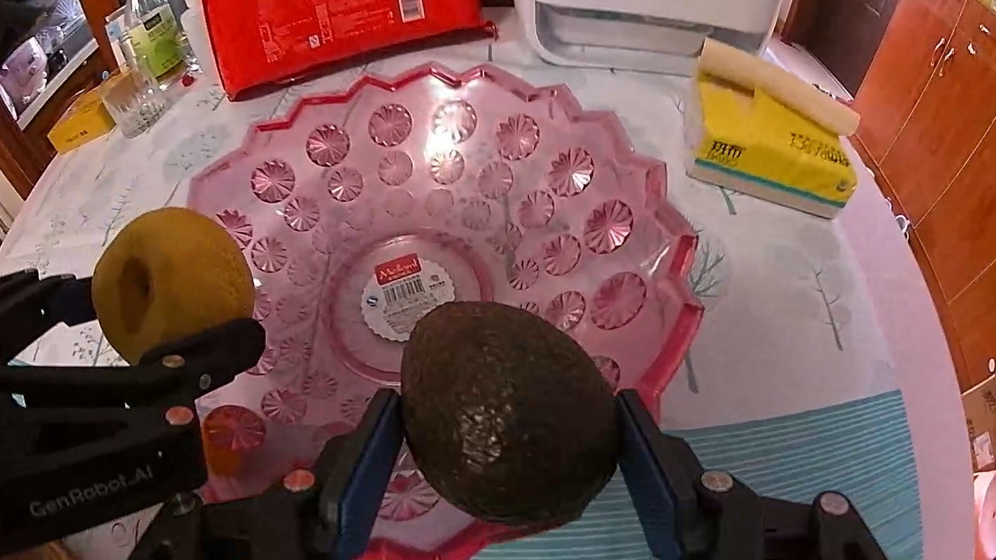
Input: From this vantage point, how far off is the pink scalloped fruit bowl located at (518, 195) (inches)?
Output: ~9.9 in
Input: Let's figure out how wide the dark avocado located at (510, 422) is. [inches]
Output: ~2.1 in
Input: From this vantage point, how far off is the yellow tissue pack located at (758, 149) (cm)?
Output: ~24.6 cm
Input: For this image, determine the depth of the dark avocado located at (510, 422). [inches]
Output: ~3.5 in
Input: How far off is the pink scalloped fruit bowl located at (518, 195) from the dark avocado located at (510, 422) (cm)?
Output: ~18.3 cm
